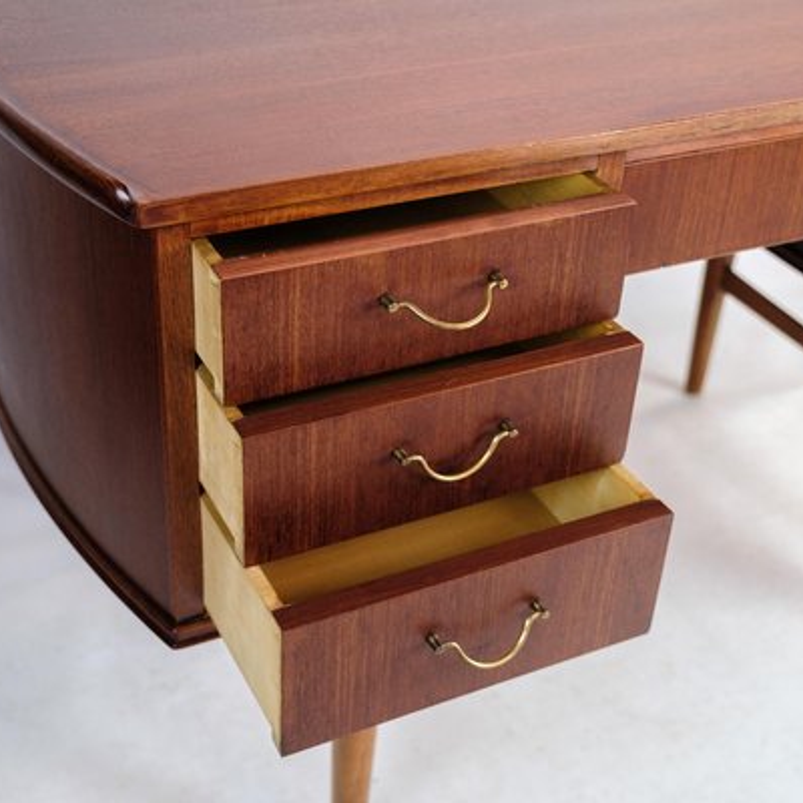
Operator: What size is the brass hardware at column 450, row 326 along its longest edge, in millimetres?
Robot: 87 mm
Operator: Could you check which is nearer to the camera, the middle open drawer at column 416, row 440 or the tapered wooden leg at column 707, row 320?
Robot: The middle open drawer
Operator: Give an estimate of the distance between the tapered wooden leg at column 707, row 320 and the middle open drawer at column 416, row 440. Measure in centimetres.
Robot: 101.3 cm
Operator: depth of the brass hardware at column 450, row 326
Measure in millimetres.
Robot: 1603 mm
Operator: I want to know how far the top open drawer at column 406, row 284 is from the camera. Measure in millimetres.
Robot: 1568 mm
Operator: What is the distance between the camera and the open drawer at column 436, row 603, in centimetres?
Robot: 161.7 cm
